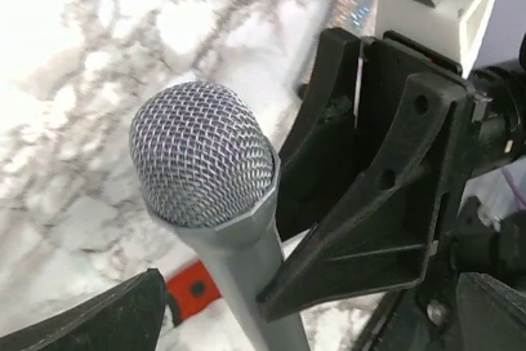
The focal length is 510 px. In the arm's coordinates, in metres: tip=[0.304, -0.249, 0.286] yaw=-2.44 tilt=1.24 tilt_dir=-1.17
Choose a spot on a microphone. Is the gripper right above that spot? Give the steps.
Microphone: at (205, 159)
Spot straight below the gripper: (73, 325)
Gap right in the picture ≈ -0.027 m (measured in the arm's xy plane; from this camera angle, the point appears right of the landing spot)
Gap up in the picture ≈ 0.039 m
Picture right, in the arm's axes = (cos(yaw), sin(yaw)) = (cos(-2.44), sin(-2.44)) = (-0.764, -0.645)
Picture up, in the arm's axes = (-sin(yaw), cos(yaw)) = (0.645, -0.764)
Move = gap right * picture right + gap up * picture up = -0.027 * (-0.764, -0.645) + 0.039 * (0.645, -0.764) = (0.046, -0.012) m
Target = tip + move = (0.304, -0.249) + (0.046, -0.012) = (0.350, -0.261) m
Distance to move = sqrt(0.046^2 + (-0.012)^2) = 0.048 m
Lined up (within 0.02 m)? 0.048 >= 0.02, so no
